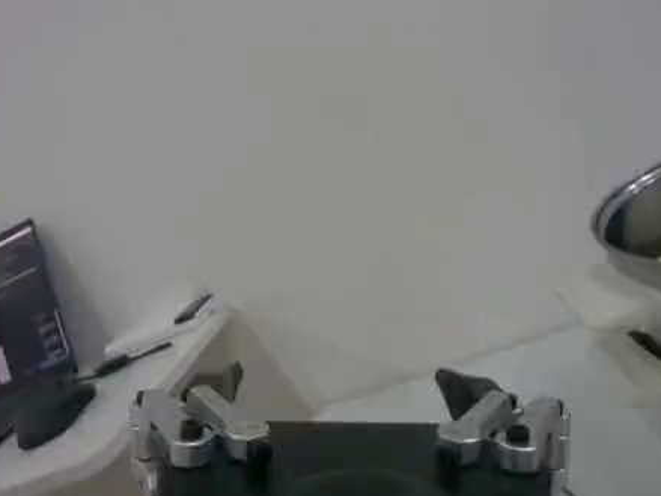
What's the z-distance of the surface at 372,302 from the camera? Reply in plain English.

The camera depth at the surface at 372,302 is 721 mm.

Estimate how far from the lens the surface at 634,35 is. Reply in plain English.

In camera coordinates, the surface at 634,35 has a depth of 566 mm.

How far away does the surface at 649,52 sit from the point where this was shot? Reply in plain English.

Looking through the camera, the surface at 649,52 is about 567 mm away.

